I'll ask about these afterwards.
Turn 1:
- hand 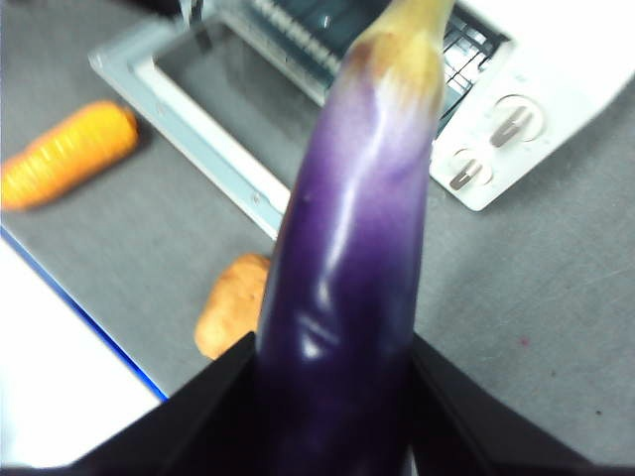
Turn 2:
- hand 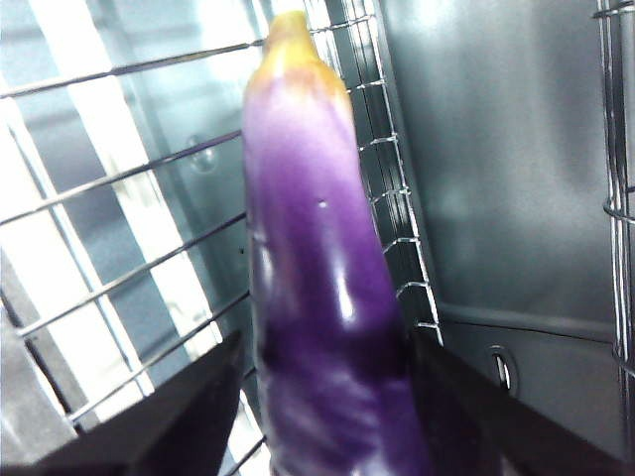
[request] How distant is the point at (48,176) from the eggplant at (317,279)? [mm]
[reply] 115
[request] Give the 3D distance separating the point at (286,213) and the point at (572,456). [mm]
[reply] 72
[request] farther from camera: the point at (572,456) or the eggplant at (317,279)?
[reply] eggplant at (317,279)
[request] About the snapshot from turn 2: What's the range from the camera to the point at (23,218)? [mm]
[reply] 158
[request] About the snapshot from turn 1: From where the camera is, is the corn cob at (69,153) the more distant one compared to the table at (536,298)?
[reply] nope
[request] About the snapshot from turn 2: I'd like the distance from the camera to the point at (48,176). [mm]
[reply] 160
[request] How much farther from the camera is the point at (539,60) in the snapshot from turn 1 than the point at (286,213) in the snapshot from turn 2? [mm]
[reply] 166
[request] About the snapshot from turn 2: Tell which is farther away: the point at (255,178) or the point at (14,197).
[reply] point at (14,197)
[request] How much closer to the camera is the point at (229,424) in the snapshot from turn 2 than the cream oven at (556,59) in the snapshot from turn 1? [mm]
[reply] 158
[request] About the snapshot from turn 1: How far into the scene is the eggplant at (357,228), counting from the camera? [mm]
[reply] 91
